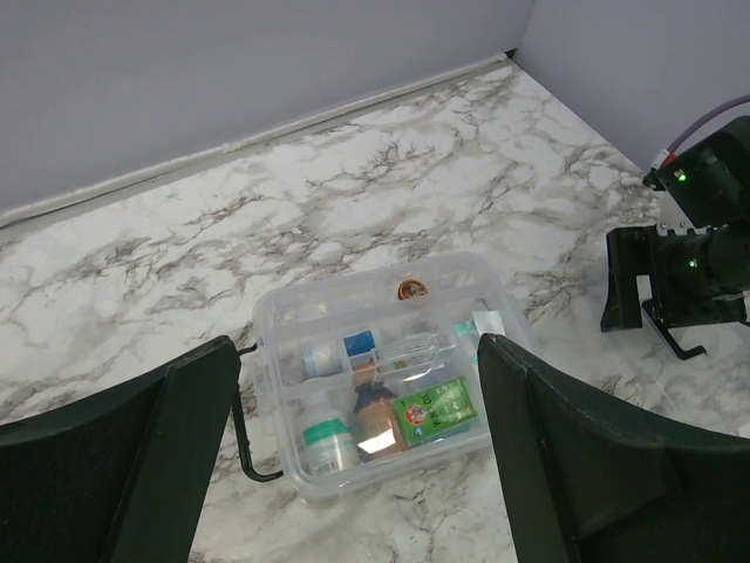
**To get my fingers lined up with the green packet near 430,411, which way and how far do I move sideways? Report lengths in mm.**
45 millimeters right

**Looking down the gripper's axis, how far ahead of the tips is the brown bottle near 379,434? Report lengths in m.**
0.057 meters

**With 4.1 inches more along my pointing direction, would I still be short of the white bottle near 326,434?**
no

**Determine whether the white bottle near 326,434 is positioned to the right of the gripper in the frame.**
no

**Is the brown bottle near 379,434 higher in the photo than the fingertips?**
no

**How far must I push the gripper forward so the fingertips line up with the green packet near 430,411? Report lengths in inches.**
2.5 inches

